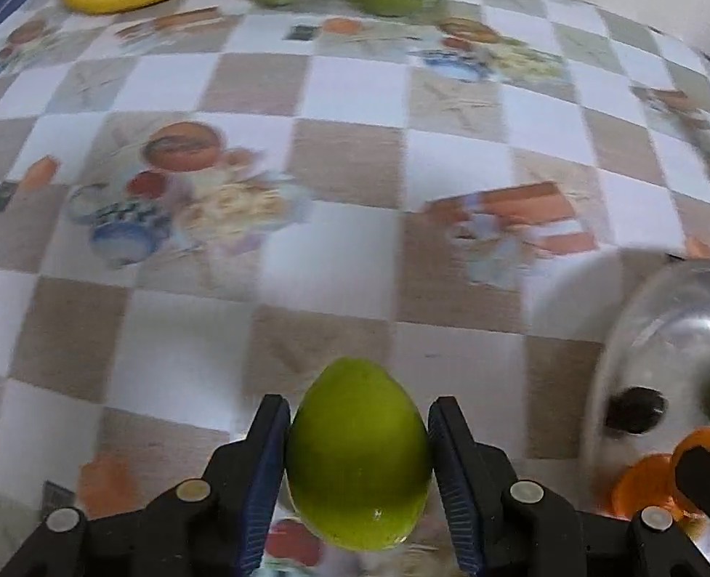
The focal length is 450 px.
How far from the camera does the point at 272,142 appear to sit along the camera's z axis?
252 mm

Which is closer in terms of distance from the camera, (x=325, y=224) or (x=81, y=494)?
(x=81, y=494)

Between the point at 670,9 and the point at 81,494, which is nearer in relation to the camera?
the point at 81,494

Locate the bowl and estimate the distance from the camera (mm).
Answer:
(688, 307), 213 mm

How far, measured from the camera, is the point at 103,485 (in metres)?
0.170

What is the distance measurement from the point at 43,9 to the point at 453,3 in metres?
0.433

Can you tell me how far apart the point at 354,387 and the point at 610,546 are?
7.2 cm

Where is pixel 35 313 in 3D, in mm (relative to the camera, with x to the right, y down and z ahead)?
(-176, 14, 201)

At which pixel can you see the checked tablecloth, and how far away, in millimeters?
(172, 345), 201 millimeters

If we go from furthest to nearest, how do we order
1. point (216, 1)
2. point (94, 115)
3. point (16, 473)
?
point (216, 1)
point (94, 115)
point (16, 473)

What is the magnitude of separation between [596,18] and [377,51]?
260 millimetres

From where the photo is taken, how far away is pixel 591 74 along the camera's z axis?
307mm

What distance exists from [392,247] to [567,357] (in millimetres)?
108

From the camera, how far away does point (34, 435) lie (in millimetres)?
175

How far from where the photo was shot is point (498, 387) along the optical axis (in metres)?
0.202

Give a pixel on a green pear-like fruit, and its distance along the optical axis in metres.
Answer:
[357, 453], 0.099 metres

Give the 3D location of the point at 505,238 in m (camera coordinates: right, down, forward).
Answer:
(0.082, -0.027, 0.234)

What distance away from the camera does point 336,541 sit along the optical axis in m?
0.103

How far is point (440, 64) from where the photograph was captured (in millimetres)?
290

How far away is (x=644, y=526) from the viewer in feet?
0.199
